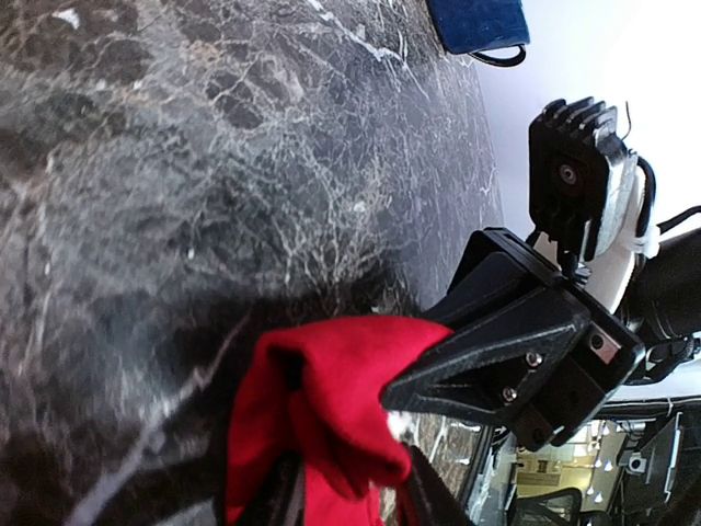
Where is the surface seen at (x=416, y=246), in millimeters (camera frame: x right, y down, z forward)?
(39, -10, 195)

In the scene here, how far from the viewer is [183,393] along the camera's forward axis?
0.071m

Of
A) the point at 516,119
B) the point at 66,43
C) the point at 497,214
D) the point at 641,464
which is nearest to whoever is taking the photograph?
the point at 66,43

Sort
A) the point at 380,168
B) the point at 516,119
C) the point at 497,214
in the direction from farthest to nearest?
the point at 516,119 > the point at 497,214 > the point at 380,168

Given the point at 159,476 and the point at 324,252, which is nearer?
the point at 159,476

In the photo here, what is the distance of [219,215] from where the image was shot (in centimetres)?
8.3

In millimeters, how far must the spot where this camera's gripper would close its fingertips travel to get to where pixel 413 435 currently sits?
103

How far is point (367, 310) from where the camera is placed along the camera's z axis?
14.3cm

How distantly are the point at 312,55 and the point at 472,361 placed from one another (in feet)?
0.384

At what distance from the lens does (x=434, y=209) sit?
8.96 inches

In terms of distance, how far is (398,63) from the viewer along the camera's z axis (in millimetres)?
196

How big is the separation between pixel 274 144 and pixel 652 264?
19.7cm

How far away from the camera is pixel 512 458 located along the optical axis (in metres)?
0.635

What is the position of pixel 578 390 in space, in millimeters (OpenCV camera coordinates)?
(102, 54, 134)

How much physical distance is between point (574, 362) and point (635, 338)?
2.9 cm

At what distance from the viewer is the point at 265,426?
0.258 ft

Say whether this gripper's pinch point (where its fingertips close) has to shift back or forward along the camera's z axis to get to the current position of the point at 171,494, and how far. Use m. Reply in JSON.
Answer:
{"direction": "back", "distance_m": 0.027}

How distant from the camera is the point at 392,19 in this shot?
7.77 inches

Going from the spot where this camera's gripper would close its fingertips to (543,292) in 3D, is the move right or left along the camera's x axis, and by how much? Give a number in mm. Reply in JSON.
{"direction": "right", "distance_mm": 75}

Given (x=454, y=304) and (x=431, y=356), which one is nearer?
(x=431, y=356)

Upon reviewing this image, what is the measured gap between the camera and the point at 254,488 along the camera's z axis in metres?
0.076

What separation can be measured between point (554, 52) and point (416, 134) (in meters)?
0.514

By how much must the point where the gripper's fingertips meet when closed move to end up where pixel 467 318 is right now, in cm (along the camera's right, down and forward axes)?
(4.4, -3.2, 4.1)

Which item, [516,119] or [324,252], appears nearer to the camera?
[324,252]

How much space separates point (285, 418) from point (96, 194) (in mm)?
61

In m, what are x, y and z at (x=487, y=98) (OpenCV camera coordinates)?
(0.250, -0.284, 0.568)
